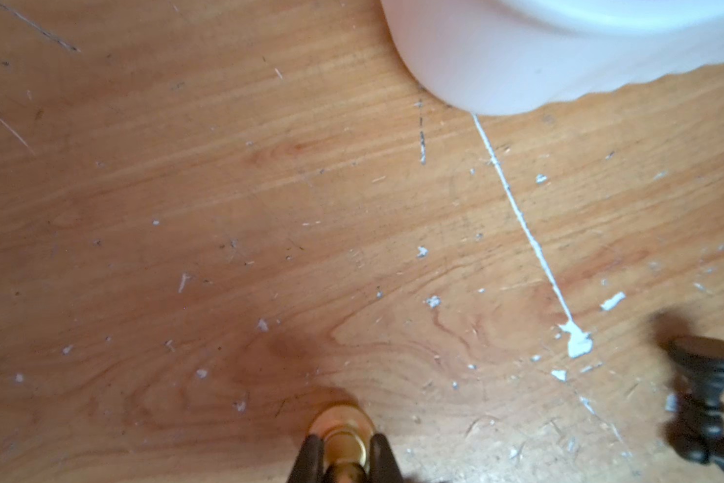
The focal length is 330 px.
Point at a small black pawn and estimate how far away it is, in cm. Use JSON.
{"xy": [713, 362], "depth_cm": 11.2}
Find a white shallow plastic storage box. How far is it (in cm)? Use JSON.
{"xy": [507, 46], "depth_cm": 8.2}
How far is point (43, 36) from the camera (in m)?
0.124
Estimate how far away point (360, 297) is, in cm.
12.4
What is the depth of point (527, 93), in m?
0.106
